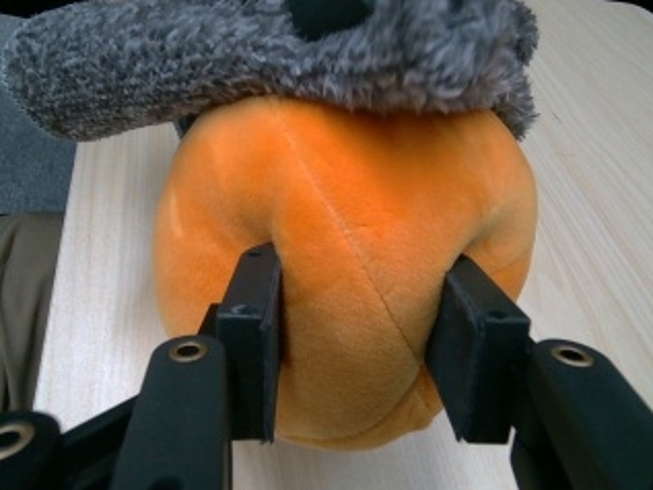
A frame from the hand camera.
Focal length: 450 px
- the cloth at pixel (262,50) depth from viewpoint (cm): 8.3
- the plush at pixel (355,204) distance from lens (cm): 8.2
- depth at the point at (431,309) (cm): 8.7
- greater camera distance (the point at (316,155), the point at (17,322)): point at (17,322)
- the point at (565,87) depth from viewpoint (cm): 39.7
- nearest to cam (the point at (303,270)|the point at (139,357)): point at (303,270)
- range to the point at (384,169) (cm): 8.4
- estimated 3D distance, the point at (303,270) to the plush at pixel (355,204) (cm): 1.6
